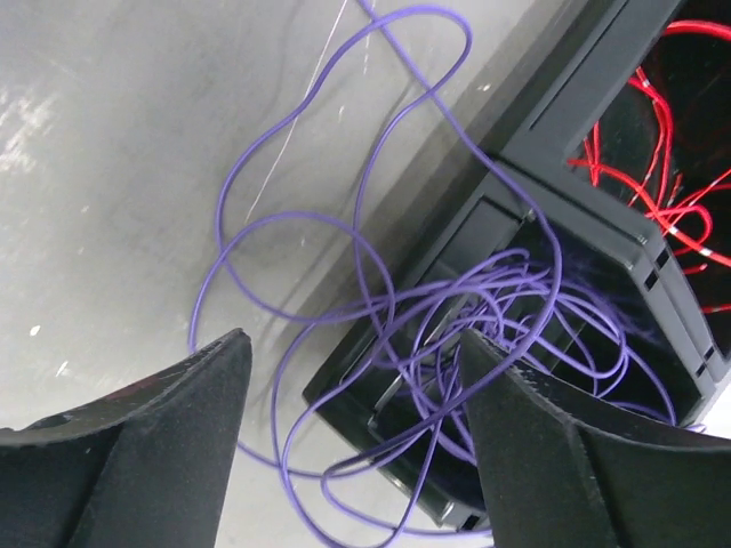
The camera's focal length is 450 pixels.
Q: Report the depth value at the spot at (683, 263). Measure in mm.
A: 271 mm
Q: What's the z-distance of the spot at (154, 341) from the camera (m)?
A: 0.166 m
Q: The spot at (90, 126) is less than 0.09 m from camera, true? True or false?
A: false
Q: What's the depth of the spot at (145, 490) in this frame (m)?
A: 0.077 m
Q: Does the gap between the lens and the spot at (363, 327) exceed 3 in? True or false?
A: true
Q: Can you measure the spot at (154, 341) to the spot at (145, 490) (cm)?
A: 9.9 cm
